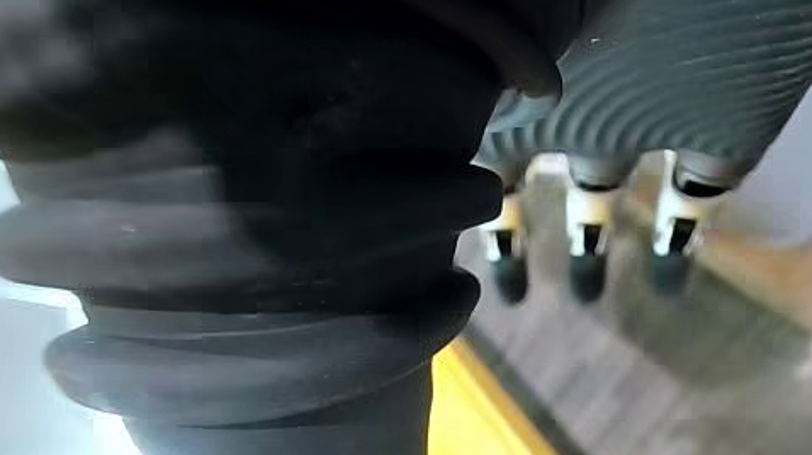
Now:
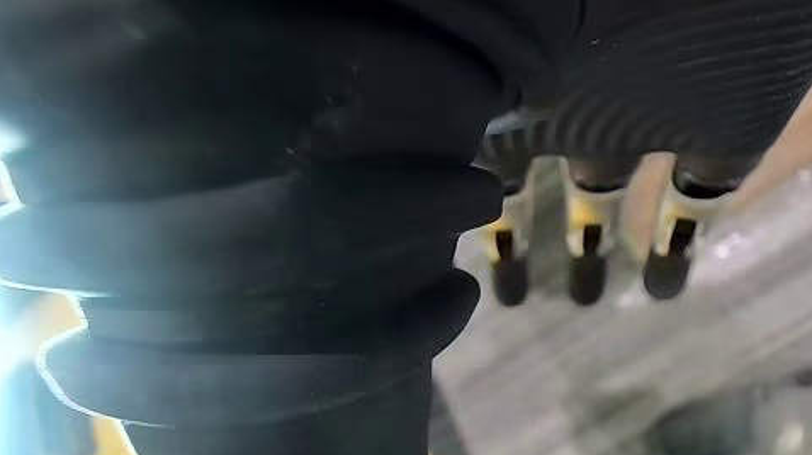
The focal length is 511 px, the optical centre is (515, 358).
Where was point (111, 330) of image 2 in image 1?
on the gripper
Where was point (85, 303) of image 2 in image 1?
on the gripper
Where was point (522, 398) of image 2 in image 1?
out of view
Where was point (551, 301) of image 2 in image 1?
[718, 388]
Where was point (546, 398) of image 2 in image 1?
out of view
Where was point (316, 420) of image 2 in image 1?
on the gripper
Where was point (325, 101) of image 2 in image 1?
on the gripper
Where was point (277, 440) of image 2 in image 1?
on the gripper
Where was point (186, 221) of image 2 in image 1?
on the gripper
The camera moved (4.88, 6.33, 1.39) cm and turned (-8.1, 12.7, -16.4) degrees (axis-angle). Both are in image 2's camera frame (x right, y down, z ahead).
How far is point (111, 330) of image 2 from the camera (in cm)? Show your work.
In image 1: it moves with the camera, so can't triangulate
Depth ~ 5.5 cm
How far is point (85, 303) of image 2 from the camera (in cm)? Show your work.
In image 1: it moves with the camera, so can't triangulate
Depth ~ 5.4 cm
